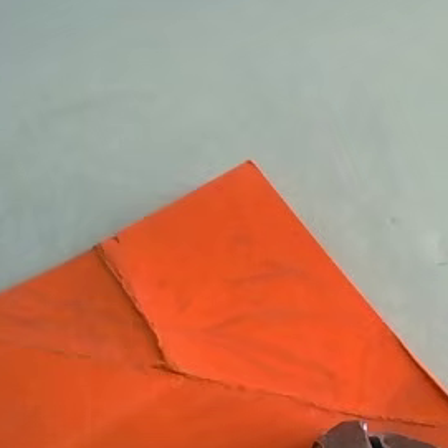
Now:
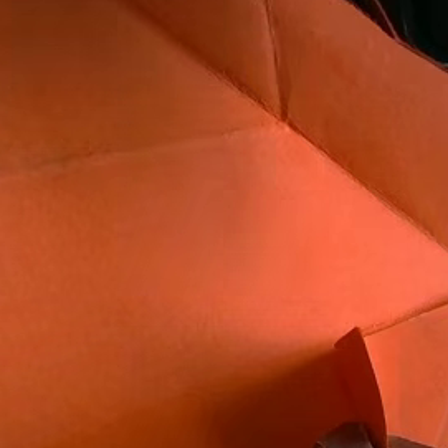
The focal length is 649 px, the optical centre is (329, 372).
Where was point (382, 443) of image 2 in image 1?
on the gripper
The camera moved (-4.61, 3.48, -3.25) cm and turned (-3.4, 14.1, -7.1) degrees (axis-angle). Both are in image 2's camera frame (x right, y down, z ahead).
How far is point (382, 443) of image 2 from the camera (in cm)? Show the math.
In image 1: it moves with the camera, so can't triangulate
Depth by eye ≈ 8.6 cm
